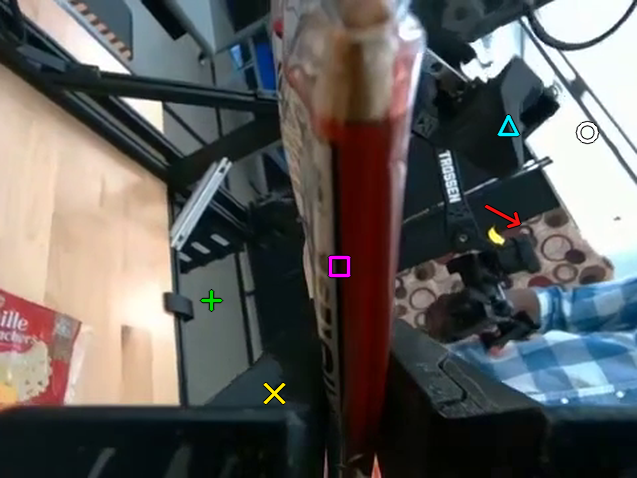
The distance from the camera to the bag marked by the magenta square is 0.06 m.
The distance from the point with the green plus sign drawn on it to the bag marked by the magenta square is 2.08 m.
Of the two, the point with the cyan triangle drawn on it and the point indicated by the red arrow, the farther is the point indicated by the red arrow.
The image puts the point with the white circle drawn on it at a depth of 2.73 m.
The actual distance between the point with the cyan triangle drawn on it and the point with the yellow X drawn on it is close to 0.20 m.
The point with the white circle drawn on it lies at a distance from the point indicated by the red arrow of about 1.30 m.
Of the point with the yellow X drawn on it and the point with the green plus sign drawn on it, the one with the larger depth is the point with the green plus sign drawn on it.
